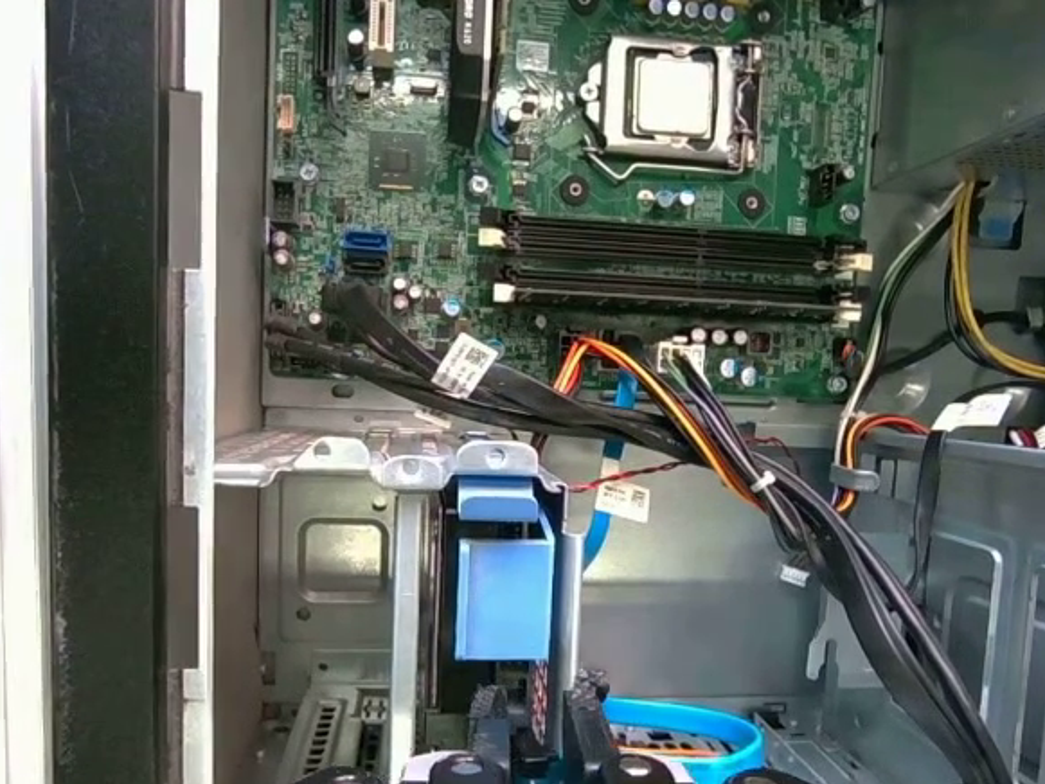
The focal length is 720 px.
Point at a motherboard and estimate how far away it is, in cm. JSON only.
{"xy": [536, 171], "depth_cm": 28.4}
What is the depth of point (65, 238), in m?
0.122
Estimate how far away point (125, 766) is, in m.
0.131
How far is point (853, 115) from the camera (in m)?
0.296
